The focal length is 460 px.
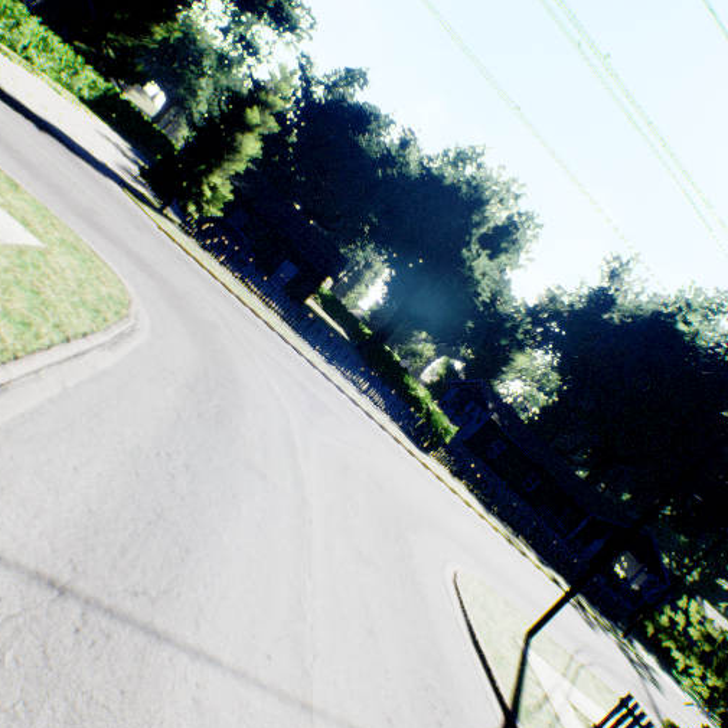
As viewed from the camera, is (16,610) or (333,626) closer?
(16,610)

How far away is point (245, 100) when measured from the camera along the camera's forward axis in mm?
21488

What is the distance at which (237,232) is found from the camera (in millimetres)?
27326

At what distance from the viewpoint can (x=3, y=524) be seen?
373cm

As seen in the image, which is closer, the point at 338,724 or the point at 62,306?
the point at 338,724

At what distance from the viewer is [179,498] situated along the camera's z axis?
5693 mm

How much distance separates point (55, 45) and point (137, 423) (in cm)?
3575

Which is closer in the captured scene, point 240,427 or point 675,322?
point 240,427

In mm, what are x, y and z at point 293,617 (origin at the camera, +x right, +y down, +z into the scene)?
(-827, 2961, 5574)

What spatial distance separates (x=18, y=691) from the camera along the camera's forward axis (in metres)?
2.96

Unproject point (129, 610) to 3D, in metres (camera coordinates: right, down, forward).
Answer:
(-1.96, 2.04, 3.98)

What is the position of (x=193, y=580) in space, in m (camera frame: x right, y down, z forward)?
(-1.72, 2.18, 4.81)

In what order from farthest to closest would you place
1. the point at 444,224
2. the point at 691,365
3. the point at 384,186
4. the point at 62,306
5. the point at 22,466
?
the point at 691,365, the point at 384,186, the point at 444,224, the point at 62,306, the point at 22,466

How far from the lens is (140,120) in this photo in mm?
43548

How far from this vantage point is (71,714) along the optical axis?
3084 mm

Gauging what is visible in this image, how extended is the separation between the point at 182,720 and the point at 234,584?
1.64 meters

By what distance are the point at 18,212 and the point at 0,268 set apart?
2.79m

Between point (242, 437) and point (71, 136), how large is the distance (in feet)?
60.4

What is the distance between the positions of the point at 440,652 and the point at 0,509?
6.85 m

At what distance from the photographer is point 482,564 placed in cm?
1519

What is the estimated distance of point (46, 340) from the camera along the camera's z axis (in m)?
5.93

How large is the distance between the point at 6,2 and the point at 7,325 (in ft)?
100

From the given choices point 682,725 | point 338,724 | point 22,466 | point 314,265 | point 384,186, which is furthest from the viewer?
point 384,186
